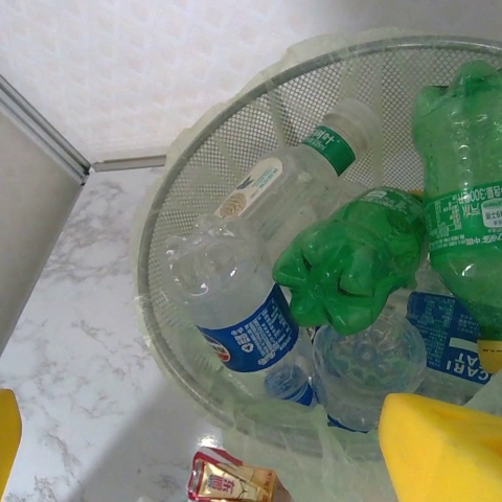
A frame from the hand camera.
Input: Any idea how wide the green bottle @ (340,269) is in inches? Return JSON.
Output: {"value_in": 2.1}
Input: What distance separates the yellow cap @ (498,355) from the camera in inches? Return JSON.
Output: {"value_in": 7.8}
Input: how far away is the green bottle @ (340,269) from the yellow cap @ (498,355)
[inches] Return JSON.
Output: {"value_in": 3.4}
